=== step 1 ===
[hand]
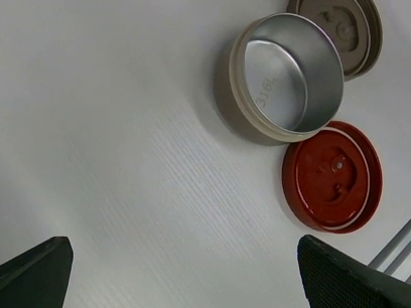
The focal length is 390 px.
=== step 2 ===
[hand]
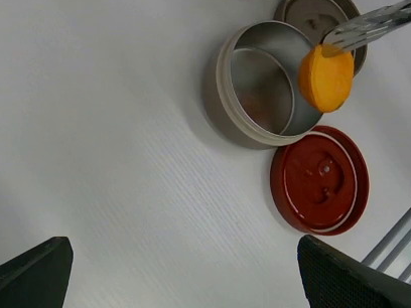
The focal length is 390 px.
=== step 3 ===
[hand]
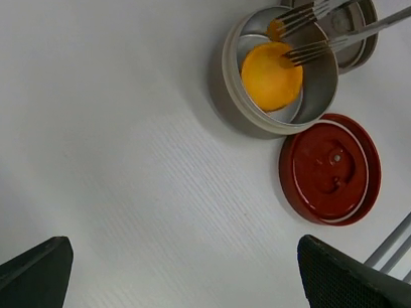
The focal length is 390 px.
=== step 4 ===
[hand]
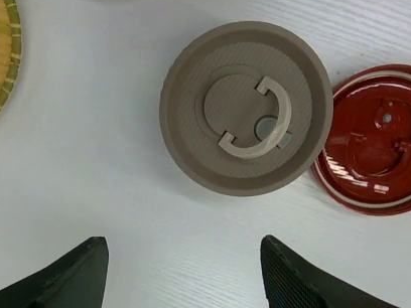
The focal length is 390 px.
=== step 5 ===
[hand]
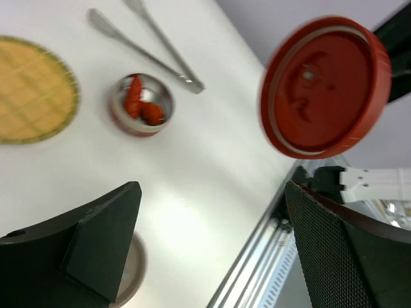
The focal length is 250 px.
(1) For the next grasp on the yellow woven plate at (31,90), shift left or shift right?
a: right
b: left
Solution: b: left
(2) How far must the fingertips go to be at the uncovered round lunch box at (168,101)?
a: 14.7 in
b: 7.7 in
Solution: a: 14.7 in
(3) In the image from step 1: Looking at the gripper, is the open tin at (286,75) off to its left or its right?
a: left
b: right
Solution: b: right
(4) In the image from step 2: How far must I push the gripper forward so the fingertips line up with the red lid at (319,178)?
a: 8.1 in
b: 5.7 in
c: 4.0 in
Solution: a: 8.1 in
